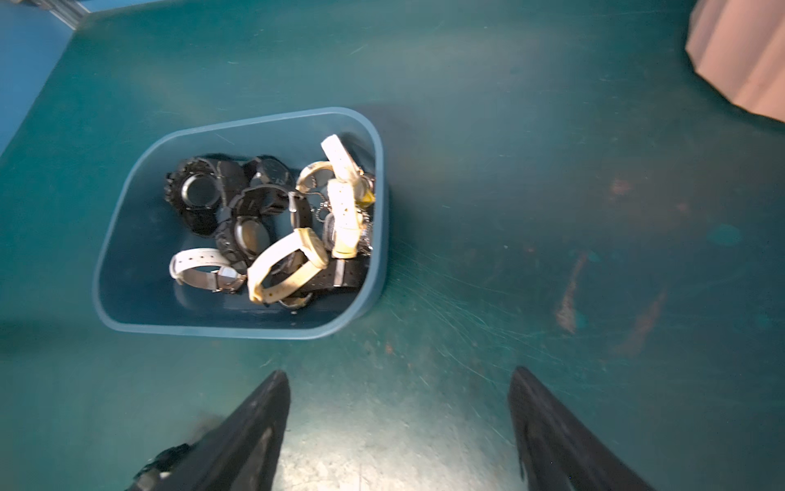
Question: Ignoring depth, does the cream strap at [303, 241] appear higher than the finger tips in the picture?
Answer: Yes

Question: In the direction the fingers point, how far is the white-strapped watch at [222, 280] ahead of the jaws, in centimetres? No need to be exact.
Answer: 14

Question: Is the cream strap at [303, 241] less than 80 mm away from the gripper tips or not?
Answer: No

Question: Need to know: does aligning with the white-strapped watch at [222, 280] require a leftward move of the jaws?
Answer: Yes

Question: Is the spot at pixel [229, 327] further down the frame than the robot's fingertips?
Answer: No

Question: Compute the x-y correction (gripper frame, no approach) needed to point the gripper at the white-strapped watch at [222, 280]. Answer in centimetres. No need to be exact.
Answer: left: 15 / down: 6

